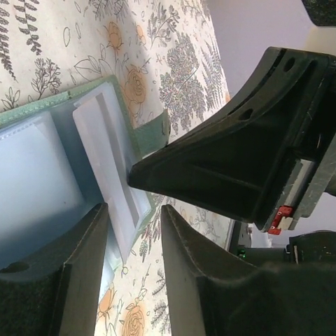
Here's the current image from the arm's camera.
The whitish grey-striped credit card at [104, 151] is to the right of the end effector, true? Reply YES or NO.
NO.
